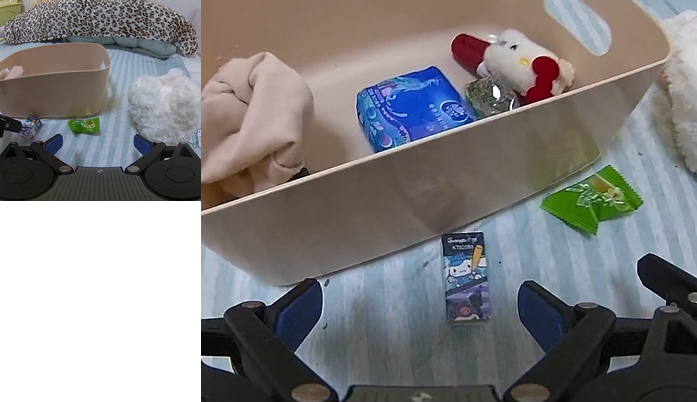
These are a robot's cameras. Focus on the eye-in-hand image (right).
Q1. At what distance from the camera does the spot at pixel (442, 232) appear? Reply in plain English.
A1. 22.8 centimeters or so.

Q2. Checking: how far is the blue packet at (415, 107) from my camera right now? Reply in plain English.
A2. That's 24.2 centimeters.

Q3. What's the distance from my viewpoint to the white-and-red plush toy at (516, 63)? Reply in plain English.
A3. Looks like 26.6 centimeters.

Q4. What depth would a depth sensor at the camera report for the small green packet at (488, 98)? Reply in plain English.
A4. The small green packet at (488, 98) sits about 25.4 centimeters away.

